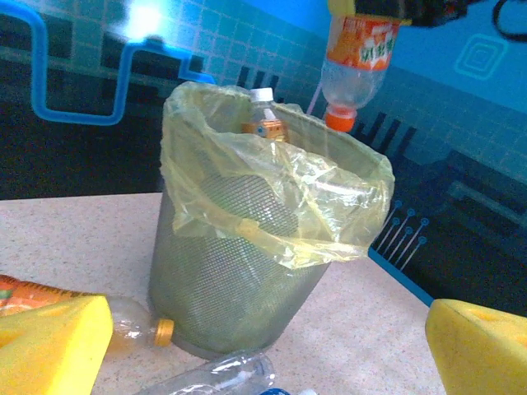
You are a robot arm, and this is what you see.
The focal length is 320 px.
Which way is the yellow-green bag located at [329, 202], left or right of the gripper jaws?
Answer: Right.
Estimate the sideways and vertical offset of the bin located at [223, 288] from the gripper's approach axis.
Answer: Left by 4.7 cm / down by 16.6 cm.
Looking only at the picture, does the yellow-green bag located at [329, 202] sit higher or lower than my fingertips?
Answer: Higher.
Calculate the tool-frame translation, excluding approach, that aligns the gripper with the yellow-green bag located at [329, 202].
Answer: Right by 4.9 cm / down by 4.9 cm.
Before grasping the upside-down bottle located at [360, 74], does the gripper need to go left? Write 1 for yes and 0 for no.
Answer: 0
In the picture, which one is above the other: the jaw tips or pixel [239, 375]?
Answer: The jaw tips.
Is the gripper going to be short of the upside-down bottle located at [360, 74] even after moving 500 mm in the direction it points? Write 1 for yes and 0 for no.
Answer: 0
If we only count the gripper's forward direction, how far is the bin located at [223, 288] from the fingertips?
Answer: 18.9 cm.
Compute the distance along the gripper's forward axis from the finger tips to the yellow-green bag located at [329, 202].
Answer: 16.4 cm.
